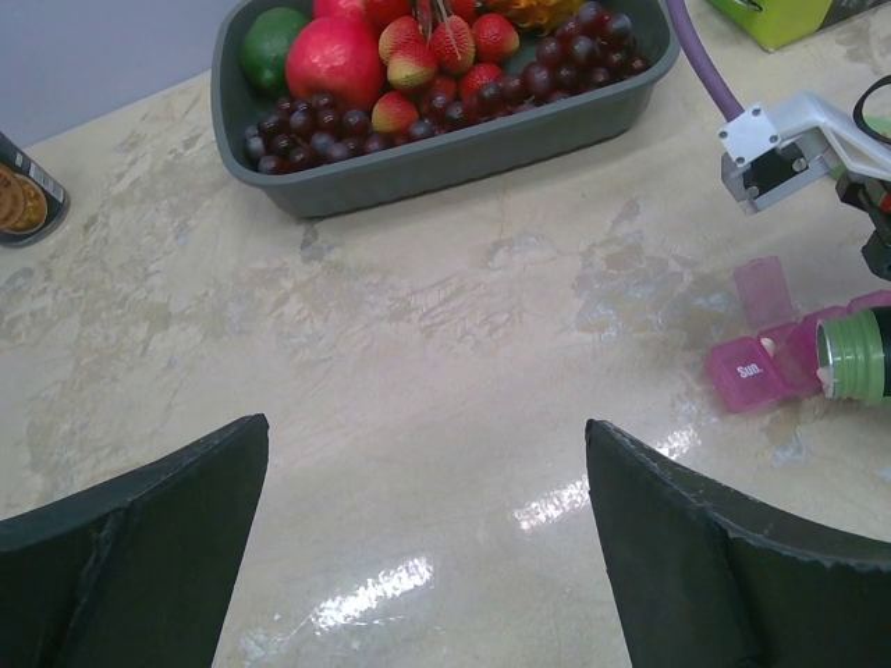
Determine which is closer to the fingertips between the pink pill organizer located at (762,369) and the fruit tray located at (493,146).
A. the pink pill organizer
B. the fruit tray
=> A
how far forward along the gripper's axis is the green pill bottle located at (855,341) relative to the finger tips
A. 54 mm
B. 90 mm
=> B
Quick one: lateral offset from the jaws to the green pill bottle located at (855,341)?
A. right by 204 mm
B. left by 204 mm
=> A
